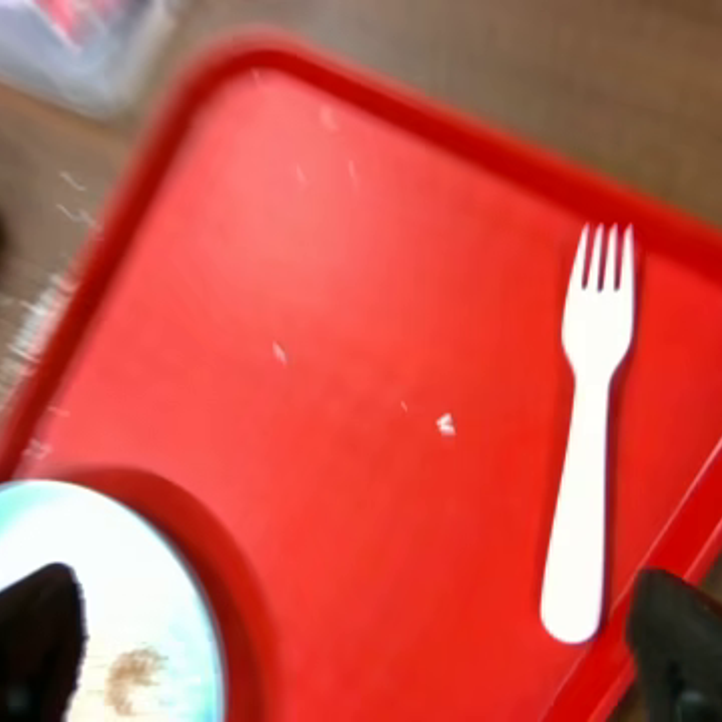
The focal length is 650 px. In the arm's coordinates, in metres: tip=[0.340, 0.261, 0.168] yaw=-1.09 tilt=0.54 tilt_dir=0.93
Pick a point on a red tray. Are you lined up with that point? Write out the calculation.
Red tray: at (313, 307)
Going straight down, the gripper lands at: (470, 467)
Offset right in the picture ≈ -0.070 m
Offset up in the picture ≈ 0.069 m
Picture right, in the arm's axes = (cos(yaw), sin(yaw)) = (cos(-1.09), sin(-1.09)) = (0.462, -0.887)
Picture up, in the arm's axes = (-sin(yaw), cos(yaw)) = (0.887, 0.462)
Move = offset right × picture right + offset up × picture up = -0.070 × (0.462, -0.887) + 0.069 × (0.887, 0.462) = (0.029, 0.094) m
Target = tip + move = (0.340, 0.261) + (0.029, 0.094) = (0.369, 0.355) m
Distance to move = √(0.029² + 0.094²) = 0.098 m
Lined up (within 0.02 m)? 0.098 ≥ 0.02, so no
